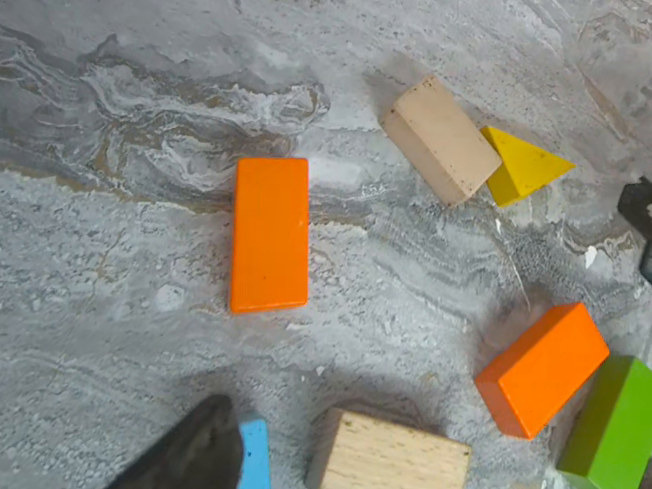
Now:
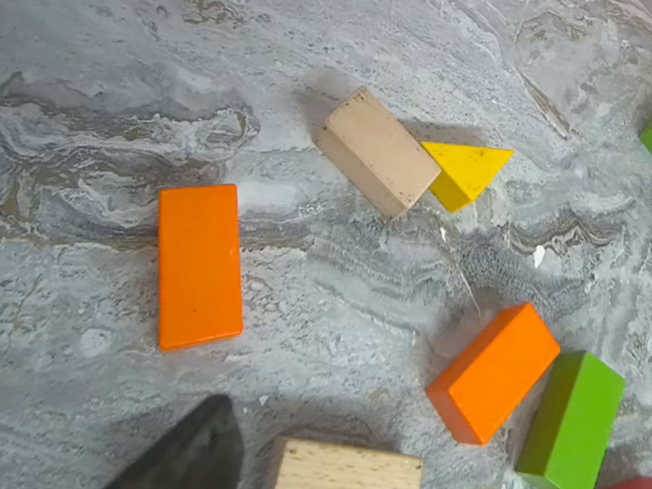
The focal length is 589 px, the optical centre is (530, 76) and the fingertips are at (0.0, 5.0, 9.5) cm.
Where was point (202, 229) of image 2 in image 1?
[275, 199]
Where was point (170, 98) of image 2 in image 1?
[249, 70]
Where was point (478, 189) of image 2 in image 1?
[534, 185]
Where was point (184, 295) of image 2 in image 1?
[254, 261]
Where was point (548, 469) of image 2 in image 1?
[591, 470]
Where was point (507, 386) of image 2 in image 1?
[555, 384]
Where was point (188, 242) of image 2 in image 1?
[261, 210]
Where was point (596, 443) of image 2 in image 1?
[640, 451]
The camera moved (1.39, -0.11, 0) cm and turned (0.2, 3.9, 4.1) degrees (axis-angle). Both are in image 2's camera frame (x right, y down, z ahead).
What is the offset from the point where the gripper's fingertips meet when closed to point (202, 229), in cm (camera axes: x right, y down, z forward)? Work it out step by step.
In image 1: (275, 199)
Lens distortion: small
Corrected for the turn = (275, 199) rotated by (-0.2, -3.9, -4.1) degrees = (236, 225)
Disparity in x = 236 - 202 = 34 px
Pixels from centre = 236 - 530 = -294 px
Depth = (focal length * move right - pixels from centre * move ahead) / disparity = (589 * 1.39 - (-294) * 0) / 34 = (818.71 - 0) / 34 = 818.71 / 34 = 24.1 cm
Right of the camera ≈ -13.4 cm
Down from the camera ≈ 5.8 cm
From the fingertips = (right, down, depth) - fingertips = (-13.4, 5.8, 24.1) - (0.0, 5.0, 9.5) = (-13.4, 0.8, 14.6) cm
Is that point where the fingertips would close? no
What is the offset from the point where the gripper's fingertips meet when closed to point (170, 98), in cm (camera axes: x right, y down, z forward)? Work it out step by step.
In image 1: (249, 70)
Lens distortion: small
Corrected for the turn = (249, 70) rotated by (-0.2, -3.9, -4.1) degrees = (198, 94)
Disparity in x = 198 - 170 = 28 px
Pixels from centre = 198 - 530 = -332 px
Depth = (focal length * move right - pixels from centre * move ahead) / disparity = (589 * 1.39 - (-332) * 0) / 28 = (818.71 - 0) / 28 = 818.71 / 28 = 29.2 cm
Right of the camera = (x - centre x) * depth / focal length = (170 - 530) * 29.2 / 589 = -17.8 cm
Down from the camera = (y - centre y) * depth / focal length = (98 - 76) * 29.2 / 589 = 1.1 cm
From the fingertips = (right, down, depth) - fingertips = (-17.8, 1.1, 29.2) - (0.0, 5.0, 9.5) = (-17.8, -3.9, 19.7) cm
Is that point where the fingertips would close? no
